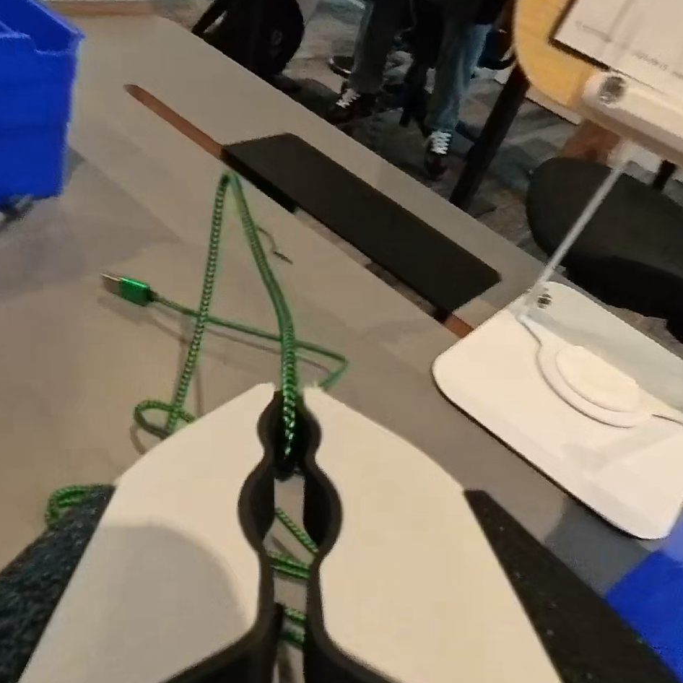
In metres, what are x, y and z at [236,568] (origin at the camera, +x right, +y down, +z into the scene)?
(-0.015, 0.032, 0.075)

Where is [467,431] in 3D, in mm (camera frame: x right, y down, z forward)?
(75, 59, 359)

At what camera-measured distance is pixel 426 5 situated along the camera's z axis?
7.389ft

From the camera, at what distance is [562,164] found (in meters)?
1.58

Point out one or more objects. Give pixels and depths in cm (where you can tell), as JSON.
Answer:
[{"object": "white stand", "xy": [589, 462], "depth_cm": 37.0}, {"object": "green cable", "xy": [218, 260]}]

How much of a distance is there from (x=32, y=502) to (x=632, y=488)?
33.7 cm

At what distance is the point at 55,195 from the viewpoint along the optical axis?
0.41 m

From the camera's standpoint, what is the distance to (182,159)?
1.642 feet

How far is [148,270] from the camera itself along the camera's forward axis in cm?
37.7

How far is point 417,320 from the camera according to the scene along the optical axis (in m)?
0.43

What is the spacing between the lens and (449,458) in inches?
13.23

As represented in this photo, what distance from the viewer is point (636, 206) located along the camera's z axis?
4.889 ft

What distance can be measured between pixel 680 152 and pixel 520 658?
0.34m
